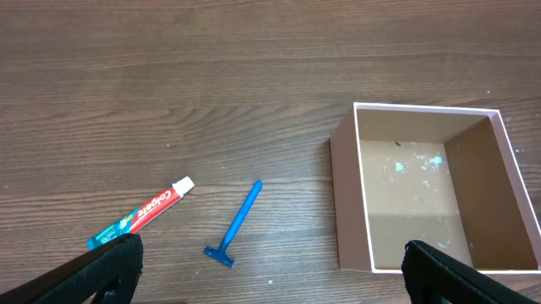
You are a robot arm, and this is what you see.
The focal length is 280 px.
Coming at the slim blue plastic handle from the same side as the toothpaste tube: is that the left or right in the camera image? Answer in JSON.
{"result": "left"}
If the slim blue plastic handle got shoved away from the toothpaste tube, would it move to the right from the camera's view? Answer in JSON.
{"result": "yes"}
